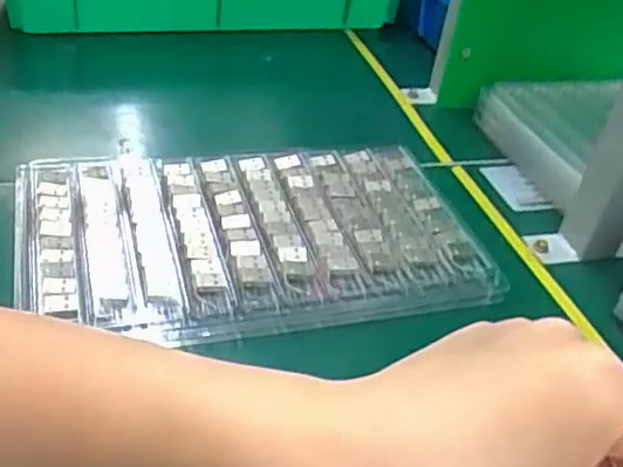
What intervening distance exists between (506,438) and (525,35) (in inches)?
19.28

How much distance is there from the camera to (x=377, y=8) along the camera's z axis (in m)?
0.771

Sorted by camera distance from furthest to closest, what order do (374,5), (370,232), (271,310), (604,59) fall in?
(374,5) > (604,59) > (370,232) > (271,310)

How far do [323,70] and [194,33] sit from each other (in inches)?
7.68

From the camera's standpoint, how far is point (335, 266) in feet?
1.402

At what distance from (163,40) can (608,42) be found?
44.0 cm

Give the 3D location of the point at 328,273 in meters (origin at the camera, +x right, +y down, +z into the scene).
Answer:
(0.010, 0.024, 0.423)

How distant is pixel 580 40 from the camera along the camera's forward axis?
0.600 metres

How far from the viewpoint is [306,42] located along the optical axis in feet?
2.436

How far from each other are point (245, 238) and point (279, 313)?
0.063 meters

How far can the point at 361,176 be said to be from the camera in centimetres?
51.0

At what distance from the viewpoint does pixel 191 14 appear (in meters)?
0.718

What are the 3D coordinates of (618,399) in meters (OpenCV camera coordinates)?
(0.082, 0.045, 0.188)

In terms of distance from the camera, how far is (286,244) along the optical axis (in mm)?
435

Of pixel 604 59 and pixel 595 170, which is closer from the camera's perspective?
pixel 595 170

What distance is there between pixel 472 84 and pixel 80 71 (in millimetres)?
390

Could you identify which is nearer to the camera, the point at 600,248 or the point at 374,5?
the point at 600,248

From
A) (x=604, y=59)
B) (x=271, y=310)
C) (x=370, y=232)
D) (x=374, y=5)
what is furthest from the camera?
(x=374, y=5)

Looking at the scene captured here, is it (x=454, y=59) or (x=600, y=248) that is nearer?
(x=600, y=248)

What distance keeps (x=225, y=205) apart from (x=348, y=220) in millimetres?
84

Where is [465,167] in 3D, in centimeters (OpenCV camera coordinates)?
(12.7, -5.4, 57.0)

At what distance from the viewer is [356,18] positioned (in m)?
0.775

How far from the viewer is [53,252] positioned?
1.311 ft
